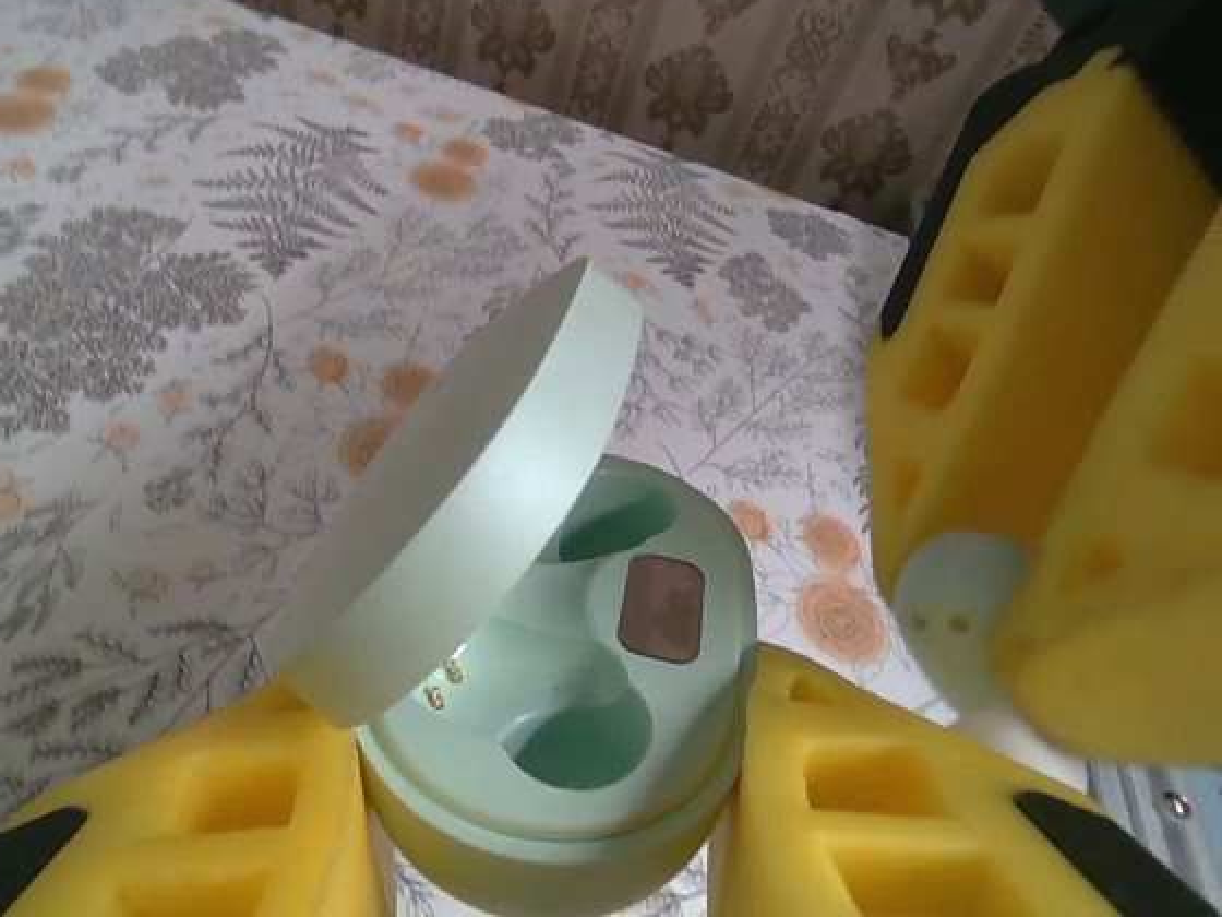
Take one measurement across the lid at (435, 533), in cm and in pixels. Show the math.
Real size ≈ 4.9 cm
Opposite edges: (306, 699), (625, 291)
Apparent size = √((625 − 306)² + (699 − 291)²) = 518 px
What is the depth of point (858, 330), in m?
0.506
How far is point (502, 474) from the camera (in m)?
0.064
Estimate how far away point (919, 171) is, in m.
0.631
